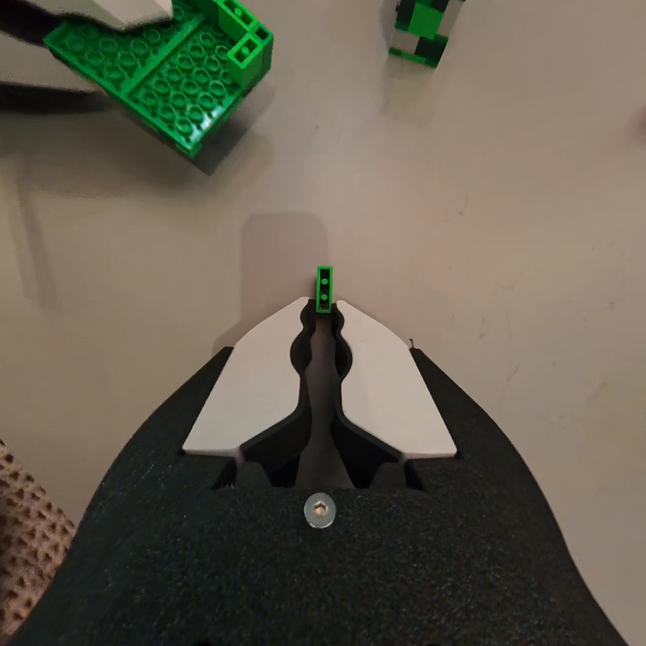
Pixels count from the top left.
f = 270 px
Using depth, how far is the spot at (548, 201) from the table seen at (454, 244)? A rough figure will do.
about 65 millimetres
How far is the spot at (109, 30) from me, looking through this camera? A rough figure will do.
about 114 millimetres
How far back from the lens is the small narrow green brick seen at (324, 289)? A rough figure will do.
about 143 millimetres
Is the spot at (498, 366) or is the spot at (185, 145) the farther one from the camera?
the spot at (498, 366)
Compute the depth of the table seen at (454, 244) in camera coordinates. A rough figure will do.
about 157 millimetres
I'd like the distance from the camera to the spot at (570, 458). A rough figure will do.
about 145 millimetres
